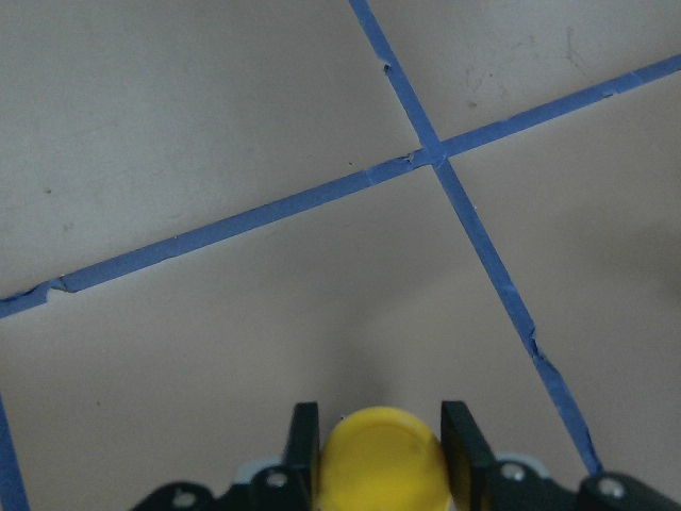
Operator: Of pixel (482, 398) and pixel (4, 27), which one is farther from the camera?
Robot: pixel (4, 27)
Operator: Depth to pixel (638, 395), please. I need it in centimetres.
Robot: 23.8 cm
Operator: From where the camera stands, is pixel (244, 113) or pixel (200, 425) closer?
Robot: pixel (200, 425)
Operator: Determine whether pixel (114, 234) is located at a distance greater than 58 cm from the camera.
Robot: nope
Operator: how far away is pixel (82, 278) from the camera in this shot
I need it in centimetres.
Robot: 23.6 cm
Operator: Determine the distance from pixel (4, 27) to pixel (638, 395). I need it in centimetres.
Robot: 38.5 cm
